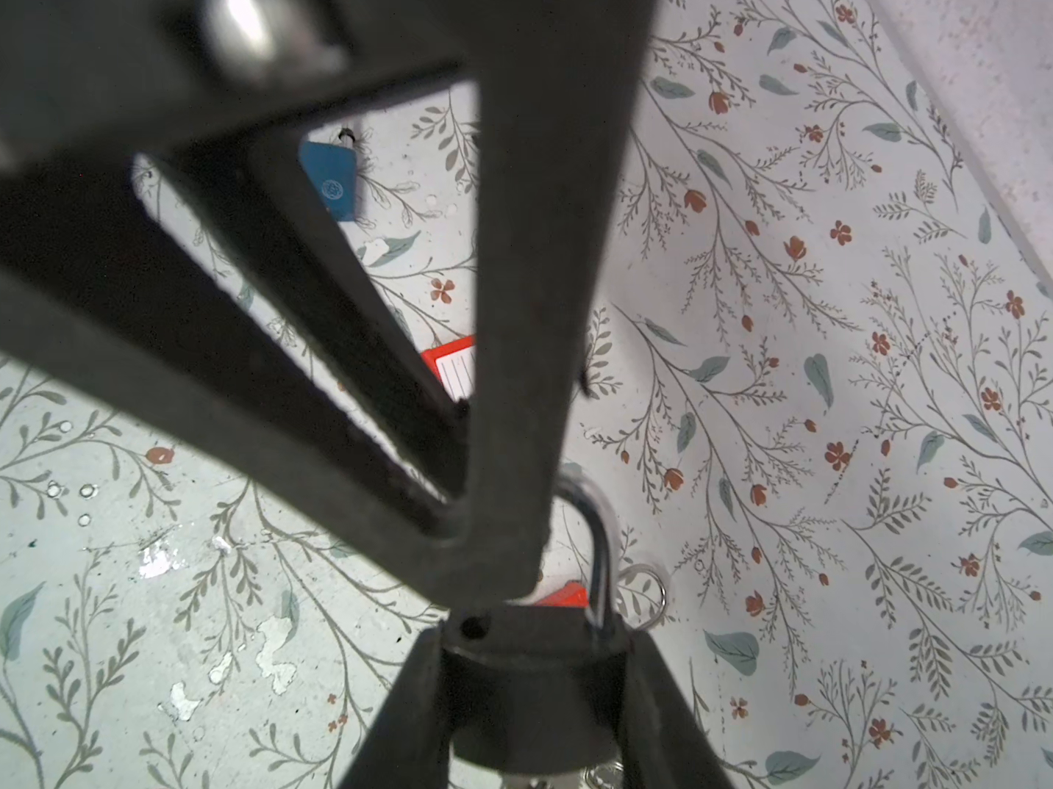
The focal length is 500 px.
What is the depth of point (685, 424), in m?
0.286
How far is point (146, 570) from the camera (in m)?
0.218
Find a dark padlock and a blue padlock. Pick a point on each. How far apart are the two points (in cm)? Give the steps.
Dark padlock: pixel (534, 663), depth ~ 8.3 cm
Blue padlock: pixel (329, 161), depth ~ 25.5 cm
Gap in the image plane ~ 18.4 cm
Depth gap = 25.5 - 8.3 = 17.2 cm
Straight-line distance = sqrt(gap in the image plane**2 + depth gap**2) = sqrt(18.4**2 + 17.2**2) = 25.2 cm
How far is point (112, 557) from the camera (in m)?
0.217
